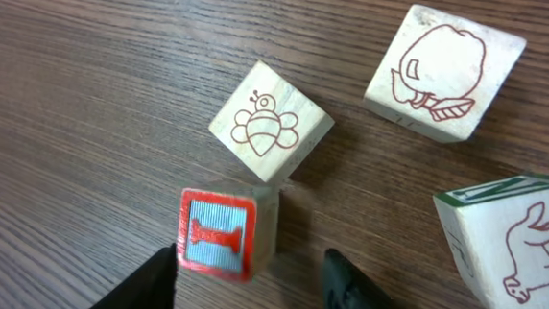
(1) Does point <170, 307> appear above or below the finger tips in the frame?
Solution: below
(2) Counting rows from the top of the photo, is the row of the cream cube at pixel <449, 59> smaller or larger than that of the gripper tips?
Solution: smaller
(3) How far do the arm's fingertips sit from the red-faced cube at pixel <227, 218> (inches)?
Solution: 0.7 inches
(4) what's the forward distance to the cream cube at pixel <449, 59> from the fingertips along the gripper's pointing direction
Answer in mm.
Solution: 15 millimetres
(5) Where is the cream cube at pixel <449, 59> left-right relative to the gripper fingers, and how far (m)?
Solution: 0.055 metres to the right
